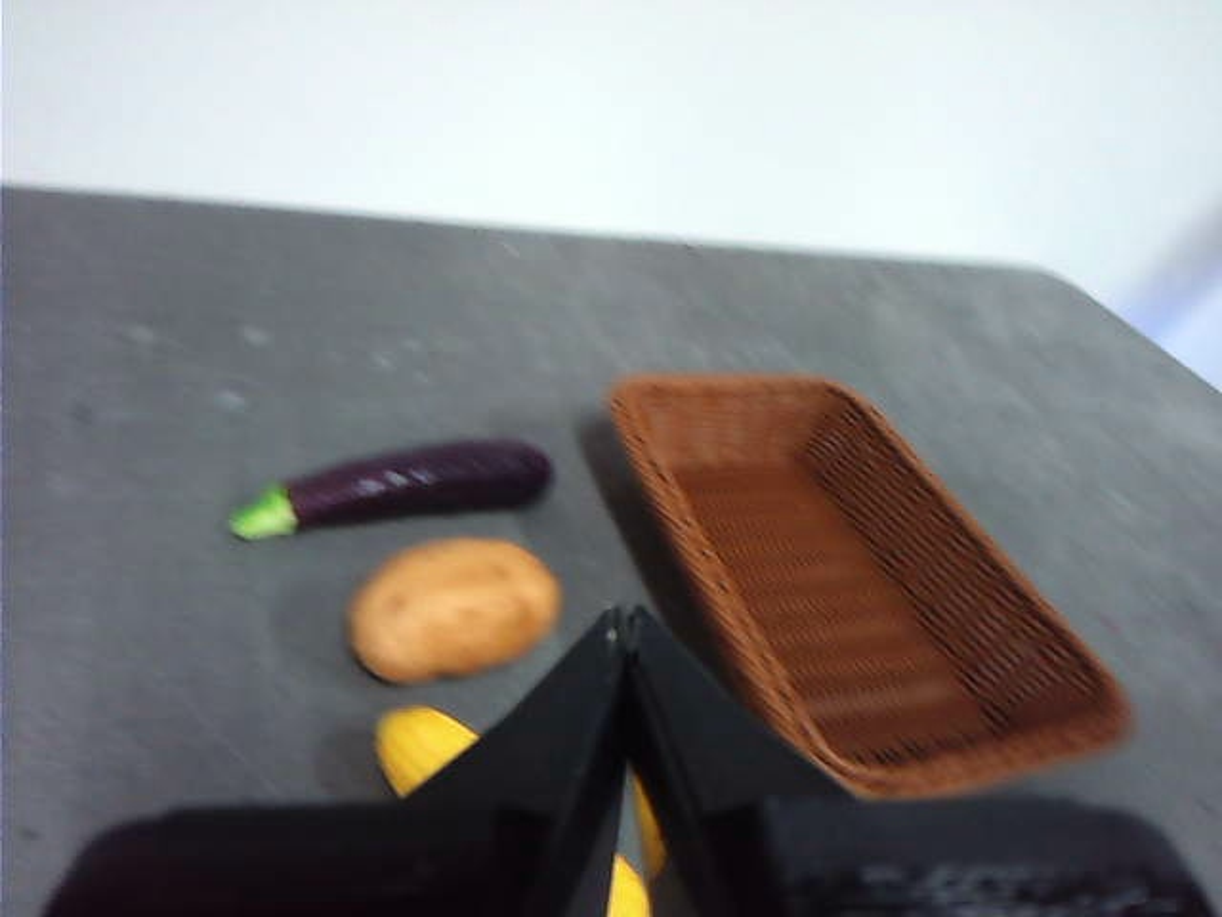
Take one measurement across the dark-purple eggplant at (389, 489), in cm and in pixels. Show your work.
Real size ≈ 3.4 cm
Opposite edges: (385, 453), (393, 516)
Size in the image = √((393 − 385)² + (516 − 453)²) = 64 px
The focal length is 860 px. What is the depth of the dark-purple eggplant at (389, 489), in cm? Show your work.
Distance = focal length × real size ÷ size in the image = 860 × 3.4 ÷ 64 = 45.7 cm
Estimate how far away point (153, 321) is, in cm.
55.1
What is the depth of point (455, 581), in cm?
38.2
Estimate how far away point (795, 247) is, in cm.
93.7
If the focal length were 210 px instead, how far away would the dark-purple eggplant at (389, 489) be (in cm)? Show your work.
Distance = focal length × real size ÷ size in the image = 210 × 3.4 ÷ 64 = 11.2 cm
